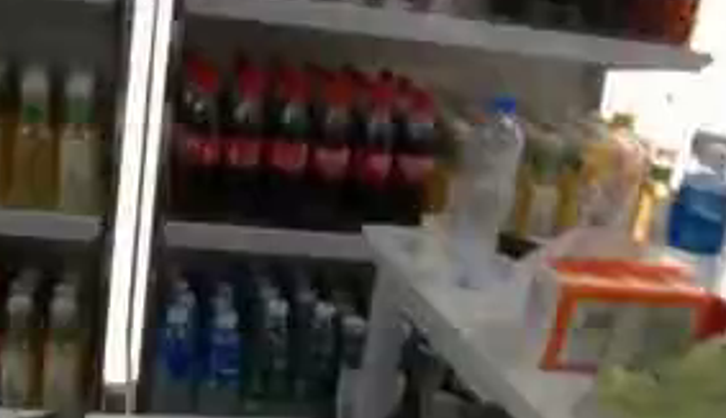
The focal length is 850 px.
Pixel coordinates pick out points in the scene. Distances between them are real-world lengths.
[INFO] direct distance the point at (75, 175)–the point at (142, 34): 26 centimetres
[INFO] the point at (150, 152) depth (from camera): 115 centimetres
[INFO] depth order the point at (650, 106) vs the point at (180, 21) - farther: The point at (650, 106)
